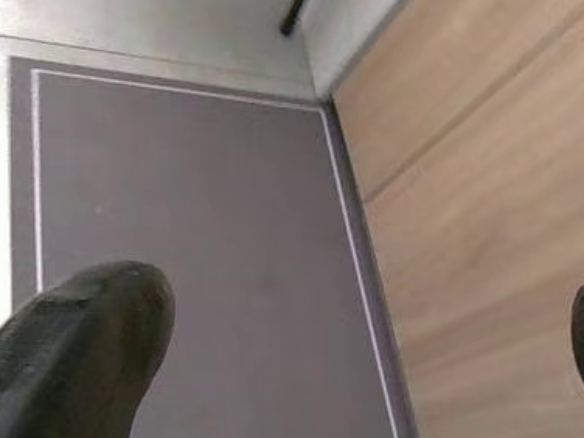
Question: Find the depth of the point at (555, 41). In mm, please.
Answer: 687 millimetres

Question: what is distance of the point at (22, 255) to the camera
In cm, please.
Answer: 82.4 centimetres

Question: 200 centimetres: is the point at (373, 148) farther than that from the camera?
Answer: No

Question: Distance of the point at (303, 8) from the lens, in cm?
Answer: 122.1 centimetres

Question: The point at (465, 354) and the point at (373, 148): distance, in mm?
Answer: 374 millimetres

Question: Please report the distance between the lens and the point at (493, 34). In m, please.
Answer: 0.777 metres

